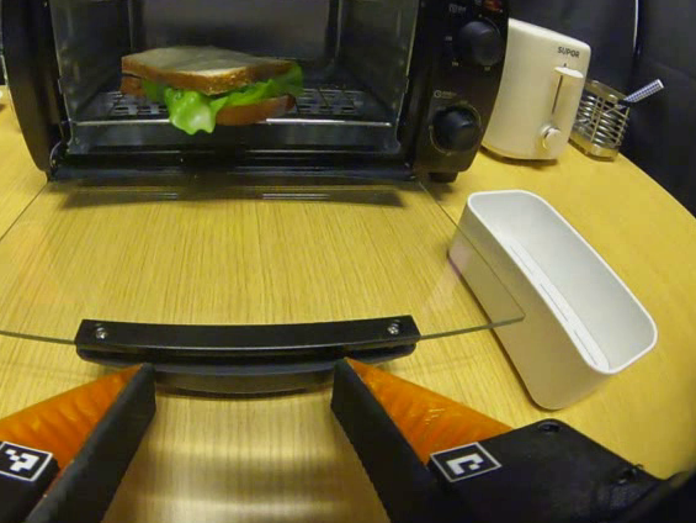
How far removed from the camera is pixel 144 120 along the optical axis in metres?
0.21

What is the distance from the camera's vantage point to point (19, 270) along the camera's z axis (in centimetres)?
16.9

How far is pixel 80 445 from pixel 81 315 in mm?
111

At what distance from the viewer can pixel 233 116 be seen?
0.697ft

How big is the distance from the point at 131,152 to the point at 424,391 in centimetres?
22.8

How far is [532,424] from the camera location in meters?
0.09

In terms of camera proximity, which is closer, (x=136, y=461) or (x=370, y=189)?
(x=136, y=461)

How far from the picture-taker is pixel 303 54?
0.38 meters

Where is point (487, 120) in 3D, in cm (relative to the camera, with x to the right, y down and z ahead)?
(10.6, -10.8, 25.7)

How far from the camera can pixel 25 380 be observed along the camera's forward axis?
0.420 ft

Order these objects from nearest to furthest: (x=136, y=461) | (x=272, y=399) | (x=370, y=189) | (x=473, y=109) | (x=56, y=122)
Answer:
(x=136, y=461) < (x=272, y=399) < (x=56, y=122) < (x=473, y=109) < (x=370, y=189)

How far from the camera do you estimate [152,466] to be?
0.12 meters

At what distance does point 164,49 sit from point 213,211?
0.504ft

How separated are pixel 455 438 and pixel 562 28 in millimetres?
891

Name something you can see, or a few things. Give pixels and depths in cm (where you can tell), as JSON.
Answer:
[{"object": "door handle", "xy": [246, 336], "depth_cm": 14.3}, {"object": "small wire basket", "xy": [600, 119]}, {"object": "electric oven", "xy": [255, 59], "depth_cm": 22.7}]

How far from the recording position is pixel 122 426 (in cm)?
9.9

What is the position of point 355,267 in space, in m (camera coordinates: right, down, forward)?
(0.004, 0.004, 0.226)

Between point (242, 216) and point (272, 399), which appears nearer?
point (272, 399)
